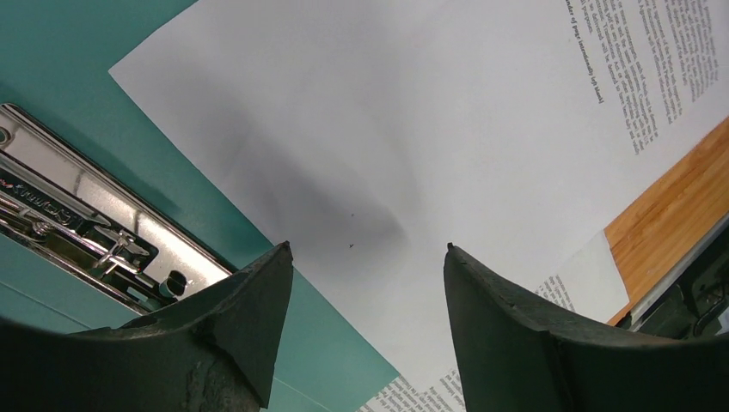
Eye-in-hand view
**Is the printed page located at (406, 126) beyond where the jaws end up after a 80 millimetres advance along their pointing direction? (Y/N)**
N

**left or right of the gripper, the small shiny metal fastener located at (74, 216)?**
Left

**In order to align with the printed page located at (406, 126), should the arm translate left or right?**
Right

